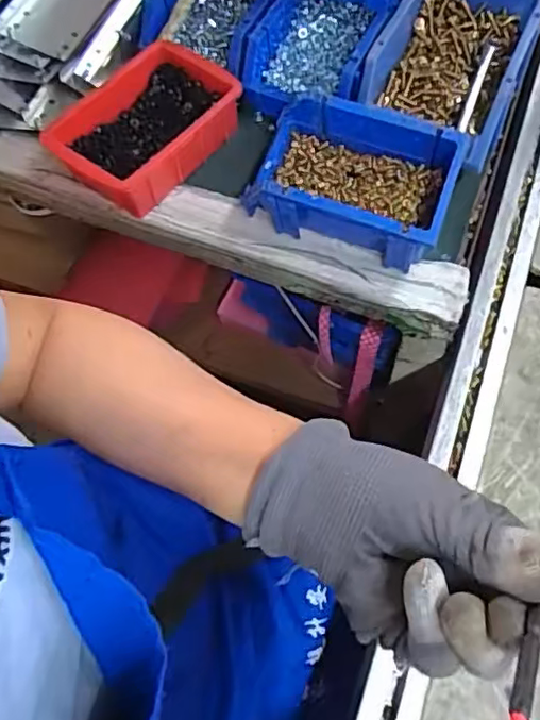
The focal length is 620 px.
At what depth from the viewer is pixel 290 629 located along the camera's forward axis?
1.766ft

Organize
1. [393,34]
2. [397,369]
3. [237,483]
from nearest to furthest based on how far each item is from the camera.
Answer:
[237,483] < [393,34] < [397,369]

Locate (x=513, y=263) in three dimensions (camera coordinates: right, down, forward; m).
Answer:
(0.218, -0.086, 0.528)

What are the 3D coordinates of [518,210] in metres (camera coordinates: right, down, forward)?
(0.235, -0.141, 0.552)

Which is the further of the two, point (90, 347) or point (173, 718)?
point (173, 718)

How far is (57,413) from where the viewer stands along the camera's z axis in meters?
0.364

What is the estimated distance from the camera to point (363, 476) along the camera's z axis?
28.5 centimetres

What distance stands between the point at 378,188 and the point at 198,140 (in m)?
0.157

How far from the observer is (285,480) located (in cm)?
29.7

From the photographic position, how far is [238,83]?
1.697ft

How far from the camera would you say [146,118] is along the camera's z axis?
550 millimetres

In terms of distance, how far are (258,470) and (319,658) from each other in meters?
0.320

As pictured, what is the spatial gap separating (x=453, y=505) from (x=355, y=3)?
468mm

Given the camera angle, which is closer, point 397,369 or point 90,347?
point 90,347

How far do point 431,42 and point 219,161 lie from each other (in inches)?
9.08

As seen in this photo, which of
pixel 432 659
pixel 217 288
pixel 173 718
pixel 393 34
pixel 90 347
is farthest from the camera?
pixel 217 288

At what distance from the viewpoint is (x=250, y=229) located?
523mm

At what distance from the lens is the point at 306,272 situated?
1.671ft

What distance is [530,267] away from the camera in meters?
0.524

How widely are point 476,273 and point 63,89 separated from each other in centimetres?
41.0

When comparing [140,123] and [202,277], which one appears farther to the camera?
[202,277]

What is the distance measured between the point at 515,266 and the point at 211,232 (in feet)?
0.879

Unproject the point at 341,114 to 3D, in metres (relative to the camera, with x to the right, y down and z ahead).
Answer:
(0.058, -0.200, 0.479)
